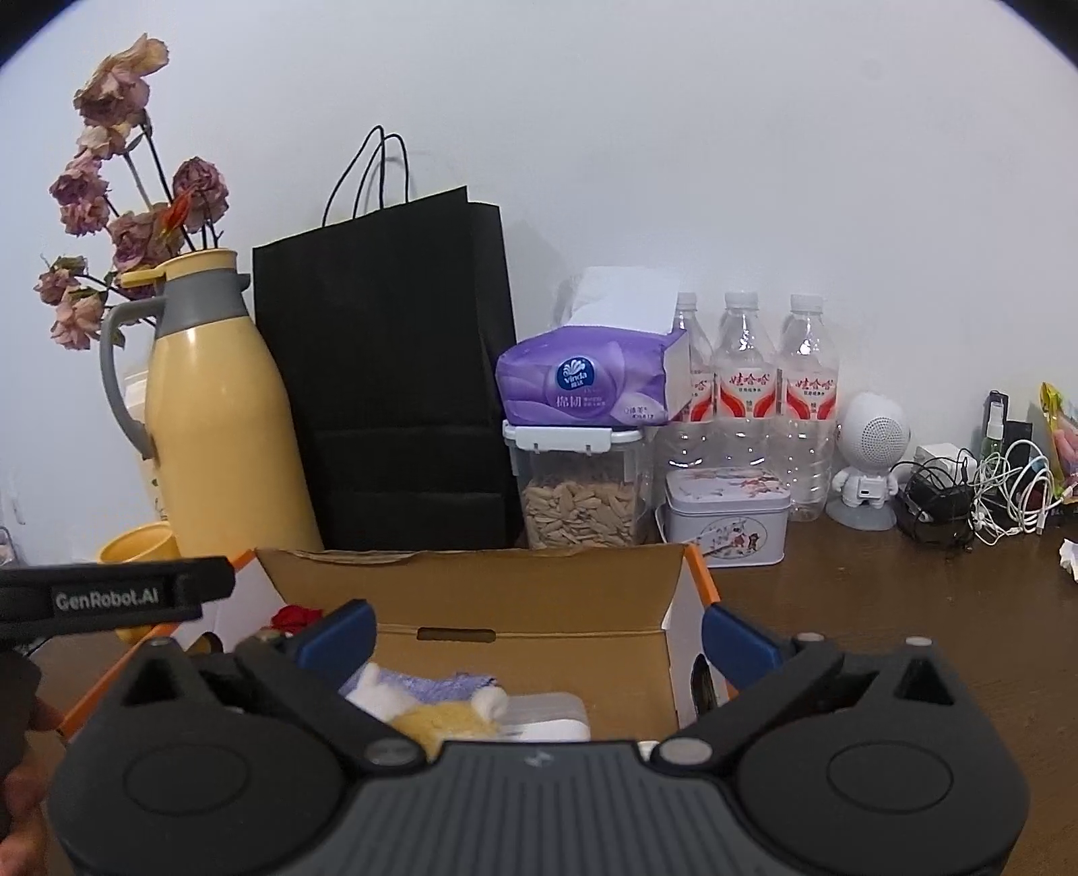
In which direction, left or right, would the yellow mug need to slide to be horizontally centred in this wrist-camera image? Right.
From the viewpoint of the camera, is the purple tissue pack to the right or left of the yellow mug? Right.
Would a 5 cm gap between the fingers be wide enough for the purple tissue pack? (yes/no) No.
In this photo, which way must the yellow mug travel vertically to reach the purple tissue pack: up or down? Up.
